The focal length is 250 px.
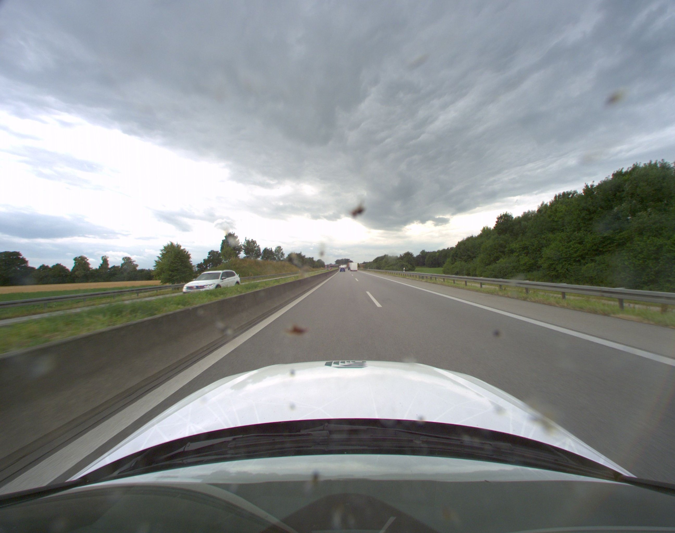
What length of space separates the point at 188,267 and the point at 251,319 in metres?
41.1

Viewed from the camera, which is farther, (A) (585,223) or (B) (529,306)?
(A) (585,223)

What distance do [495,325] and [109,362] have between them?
291 inches

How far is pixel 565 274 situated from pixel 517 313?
126 ft

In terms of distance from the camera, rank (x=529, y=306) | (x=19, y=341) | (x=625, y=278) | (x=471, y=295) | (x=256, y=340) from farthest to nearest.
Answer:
(x=625, y=278)
(x=471, y=295)
(x=529, y=306)
(x=256, y=340)
(x=19, y=341)

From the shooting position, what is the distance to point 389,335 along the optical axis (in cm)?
557

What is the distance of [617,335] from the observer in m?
5.24

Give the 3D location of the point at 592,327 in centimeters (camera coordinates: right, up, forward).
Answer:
(580, -144, 587)

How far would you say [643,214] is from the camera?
28748 mm

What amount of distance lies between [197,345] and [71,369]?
2017 mm

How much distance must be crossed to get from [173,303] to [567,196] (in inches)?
2575

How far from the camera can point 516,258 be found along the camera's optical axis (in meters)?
45.3

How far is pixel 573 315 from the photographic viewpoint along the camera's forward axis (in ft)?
23.8

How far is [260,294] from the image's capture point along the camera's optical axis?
862cm

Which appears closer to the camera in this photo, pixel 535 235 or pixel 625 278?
pixel 625 278

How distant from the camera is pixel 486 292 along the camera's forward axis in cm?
1346

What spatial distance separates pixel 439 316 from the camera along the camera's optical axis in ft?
24.7

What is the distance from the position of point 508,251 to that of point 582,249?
1536cm

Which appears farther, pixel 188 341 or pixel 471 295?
pixel 471 295

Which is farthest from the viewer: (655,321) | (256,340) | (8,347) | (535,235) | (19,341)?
(535,235)

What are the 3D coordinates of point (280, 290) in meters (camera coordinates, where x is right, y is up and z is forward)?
(-2.73, -1.08, 11.08)

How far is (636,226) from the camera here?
28.7 m

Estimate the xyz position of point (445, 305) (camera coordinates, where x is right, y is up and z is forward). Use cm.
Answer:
(387, -151, 949)
